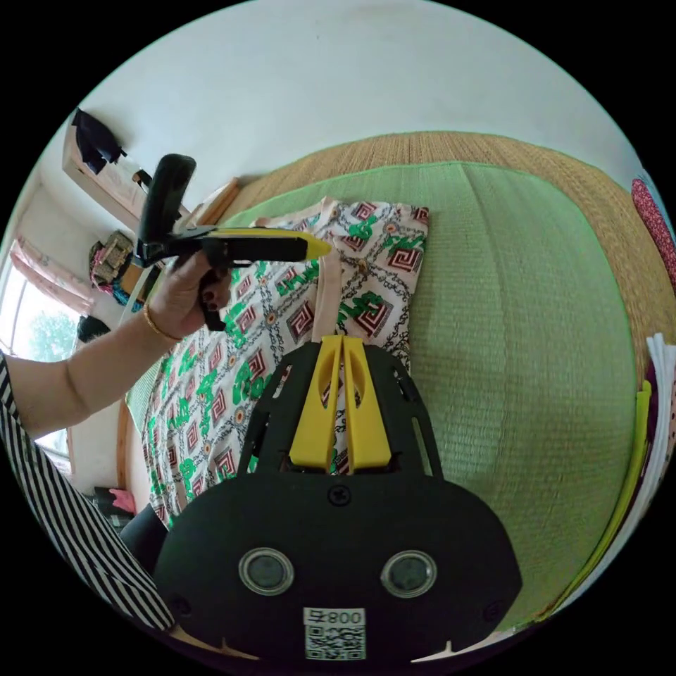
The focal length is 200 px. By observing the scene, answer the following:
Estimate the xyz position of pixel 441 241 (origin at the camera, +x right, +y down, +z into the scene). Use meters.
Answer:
(0.128, -0.131, 0.212)

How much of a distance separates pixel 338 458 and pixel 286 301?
215mm

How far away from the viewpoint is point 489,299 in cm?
16.9

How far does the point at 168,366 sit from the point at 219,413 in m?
0.28

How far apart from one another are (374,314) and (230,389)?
225mm

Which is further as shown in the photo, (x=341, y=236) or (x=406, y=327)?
(x=341, y=236)

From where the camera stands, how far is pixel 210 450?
232 millimetres

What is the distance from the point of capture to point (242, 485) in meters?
0.04

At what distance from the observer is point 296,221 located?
1.151 feet

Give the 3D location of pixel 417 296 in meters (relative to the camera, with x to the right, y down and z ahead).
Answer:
(0.084, -0.053, 0.202)

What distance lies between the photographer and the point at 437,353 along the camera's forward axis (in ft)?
0.57

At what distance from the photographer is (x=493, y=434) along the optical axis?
13.0cm

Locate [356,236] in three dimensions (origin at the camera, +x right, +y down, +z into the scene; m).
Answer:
(0.024, -0.160, 0.267)

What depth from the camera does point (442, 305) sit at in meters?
0.19

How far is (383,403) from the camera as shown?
0.08 m

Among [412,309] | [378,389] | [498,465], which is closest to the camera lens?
[378,389]

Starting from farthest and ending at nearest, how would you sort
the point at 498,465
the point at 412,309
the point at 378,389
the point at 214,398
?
the point at 214,398
the point at 412,309
the point at 498,465
the point at 378,389

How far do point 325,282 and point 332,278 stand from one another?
1.0 centimetres

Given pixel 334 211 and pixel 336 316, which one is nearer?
pixel 336 316

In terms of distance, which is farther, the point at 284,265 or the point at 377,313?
the point at 284,265

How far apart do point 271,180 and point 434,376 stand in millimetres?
823

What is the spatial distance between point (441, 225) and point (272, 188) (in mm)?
583

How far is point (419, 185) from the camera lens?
0.26 metres
